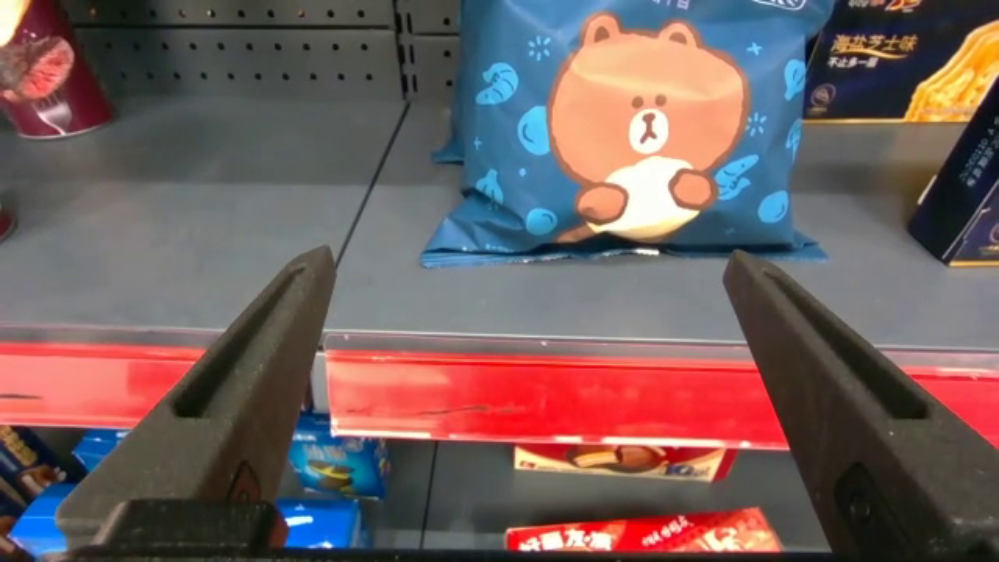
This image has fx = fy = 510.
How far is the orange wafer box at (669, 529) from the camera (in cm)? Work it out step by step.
Real size ≈ 24.9 cm
Edge pixels: (509, 529), (771, 529)
Apparent size = 771 − 509 = 262 px
Distance from the camera = focal length × real size / apparent size = 510 × 24.9 / 262 = 48.5 cm
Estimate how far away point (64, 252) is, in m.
0.28
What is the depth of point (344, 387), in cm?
23.8
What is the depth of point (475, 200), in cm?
29.5
